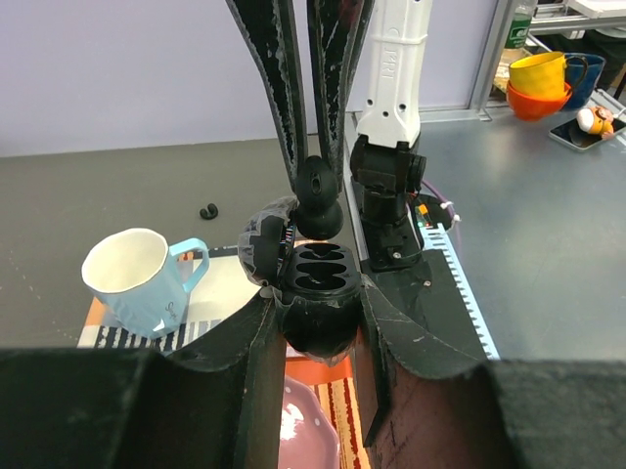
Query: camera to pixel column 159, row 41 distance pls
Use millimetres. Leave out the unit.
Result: 649
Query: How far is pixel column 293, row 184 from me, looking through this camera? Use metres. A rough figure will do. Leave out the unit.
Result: 0.12
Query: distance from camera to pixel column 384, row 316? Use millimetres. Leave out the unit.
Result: 100
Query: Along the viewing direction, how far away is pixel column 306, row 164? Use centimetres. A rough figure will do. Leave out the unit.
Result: 11
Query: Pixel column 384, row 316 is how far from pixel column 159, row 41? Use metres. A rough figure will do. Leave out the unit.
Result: 0.71
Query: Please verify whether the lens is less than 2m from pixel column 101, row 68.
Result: yep
